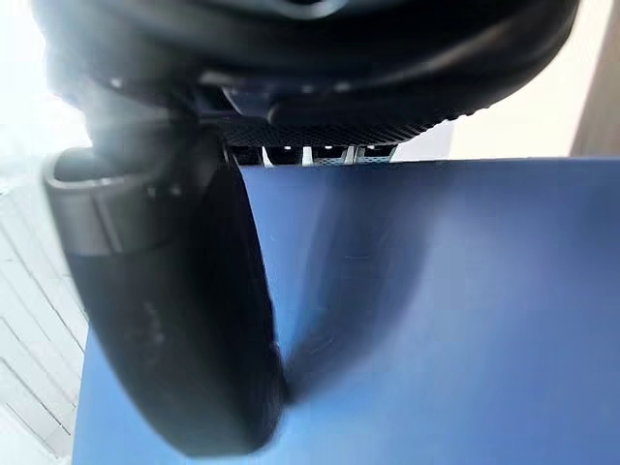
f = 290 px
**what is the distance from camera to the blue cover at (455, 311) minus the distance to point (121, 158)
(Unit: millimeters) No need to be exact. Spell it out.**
thirty-four millimetres

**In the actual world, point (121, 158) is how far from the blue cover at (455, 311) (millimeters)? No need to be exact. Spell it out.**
eighty-three millimetres

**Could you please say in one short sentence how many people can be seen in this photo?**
There are no people visible in the photo.

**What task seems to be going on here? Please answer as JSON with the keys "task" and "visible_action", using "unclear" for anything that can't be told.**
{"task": "unclear", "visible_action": "a dark gripper part is held close to a large flat panel"}

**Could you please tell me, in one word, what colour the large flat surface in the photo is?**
Blue

